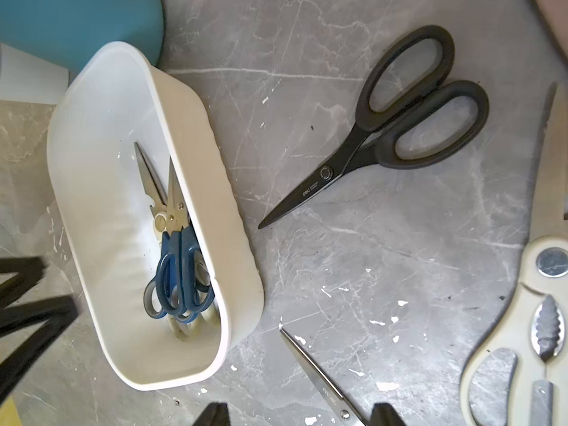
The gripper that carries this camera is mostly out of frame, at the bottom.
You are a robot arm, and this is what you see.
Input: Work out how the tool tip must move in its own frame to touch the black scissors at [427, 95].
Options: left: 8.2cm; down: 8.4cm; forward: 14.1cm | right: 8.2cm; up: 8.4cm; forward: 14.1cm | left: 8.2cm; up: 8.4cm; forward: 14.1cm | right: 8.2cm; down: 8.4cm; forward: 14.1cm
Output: right: 8.2cm; up: 8.4cm; forward: 14.1cm
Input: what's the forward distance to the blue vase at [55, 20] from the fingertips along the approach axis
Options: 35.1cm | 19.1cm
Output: 19.1cm
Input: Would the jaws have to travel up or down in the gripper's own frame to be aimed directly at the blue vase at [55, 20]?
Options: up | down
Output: up
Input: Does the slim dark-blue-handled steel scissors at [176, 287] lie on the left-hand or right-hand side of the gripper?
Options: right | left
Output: left
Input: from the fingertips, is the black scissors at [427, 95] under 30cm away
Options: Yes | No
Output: Yes
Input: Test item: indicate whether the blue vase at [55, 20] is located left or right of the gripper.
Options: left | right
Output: left
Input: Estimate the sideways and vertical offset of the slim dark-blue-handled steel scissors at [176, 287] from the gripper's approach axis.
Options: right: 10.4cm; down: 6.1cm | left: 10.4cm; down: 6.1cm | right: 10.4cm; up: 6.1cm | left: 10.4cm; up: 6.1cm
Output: left: 10.4cm; down: 6.1cm
